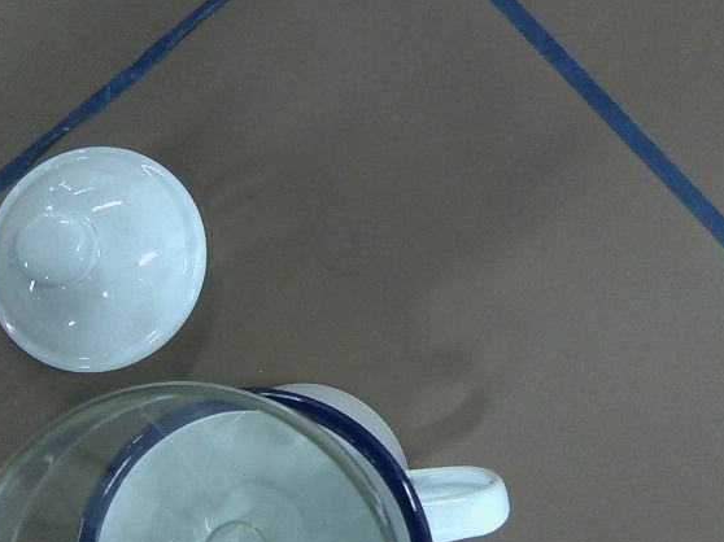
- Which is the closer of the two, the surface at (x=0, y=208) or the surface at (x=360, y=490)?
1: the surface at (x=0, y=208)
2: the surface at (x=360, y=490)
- 2: the surface at (x=360, y=490)
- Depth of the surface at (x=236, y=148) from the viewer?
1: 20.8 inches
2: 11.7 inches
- 2: 11.7 inches
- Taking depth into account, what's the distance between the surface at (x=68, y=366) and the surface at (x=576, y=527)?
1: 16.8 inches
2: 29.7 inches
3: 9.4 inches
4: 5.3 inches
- 3: 9.4 inches
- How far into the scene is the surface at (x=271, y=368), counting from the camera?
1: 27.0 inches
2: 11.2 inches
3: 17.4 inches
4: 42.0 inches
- 2: 11.2 inches
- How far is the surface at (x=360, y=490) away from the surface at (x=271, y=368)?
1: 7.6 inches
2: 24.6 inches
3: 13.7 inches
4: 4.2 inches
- 4: 4.2 inches
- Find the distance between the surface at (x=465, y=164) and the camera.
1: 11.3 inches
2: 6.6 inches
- 1: 11.3 inches
